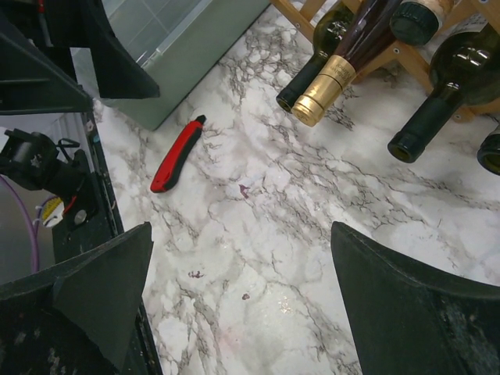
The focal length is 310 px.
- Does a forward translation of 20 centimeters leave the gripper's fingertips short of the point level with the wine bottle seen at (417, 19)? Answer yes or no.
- no
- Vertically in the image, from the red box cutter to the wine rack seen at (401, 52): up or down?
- up
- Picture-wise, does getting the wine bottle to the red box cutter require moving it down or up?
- down
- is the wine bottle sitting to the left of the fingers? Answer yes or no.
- no
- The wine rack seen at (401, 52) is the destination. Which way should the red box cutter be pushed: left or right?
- right
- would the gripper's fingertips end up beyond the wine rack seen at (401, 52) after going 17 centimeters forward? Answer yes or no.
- no
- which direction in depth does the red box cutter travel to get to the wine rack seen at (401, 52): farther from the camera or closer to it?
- closer
